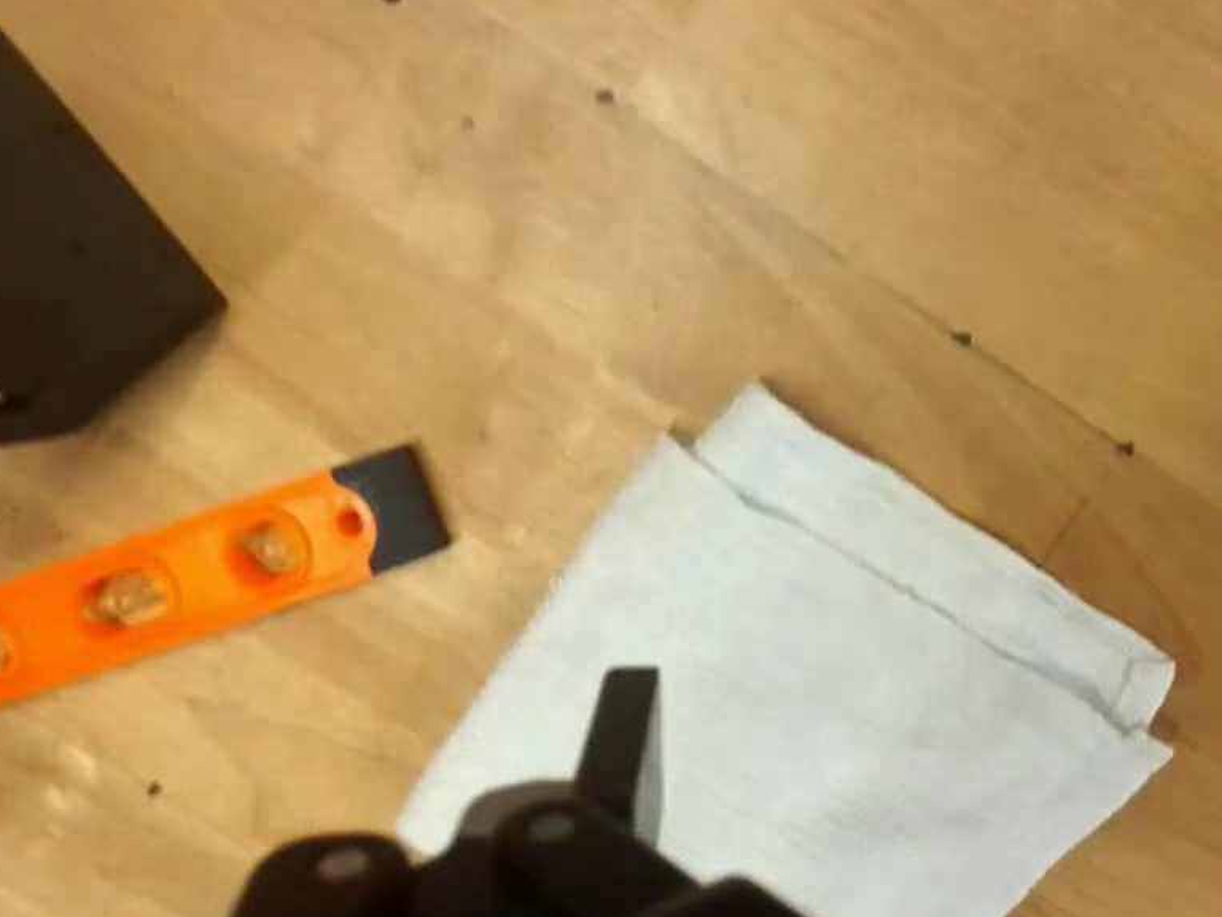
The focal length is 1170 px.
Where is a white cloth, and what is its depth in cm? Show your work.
Pixel: (912, 702)
Edges: (553, 592), (1017, 902)
Size in the image = √((1017 - 553)² + (902 - 592)²) = 558 px
Actual size ≈ 20.3 cm
Distance from the camera = focal length · actual size / size in the image = 1170 · 20.3 / 558 = 42.6 cm
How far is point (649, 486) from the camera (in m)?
0.401
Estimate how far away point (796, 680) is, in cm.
41.9
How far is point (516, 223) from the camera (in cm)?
39.6
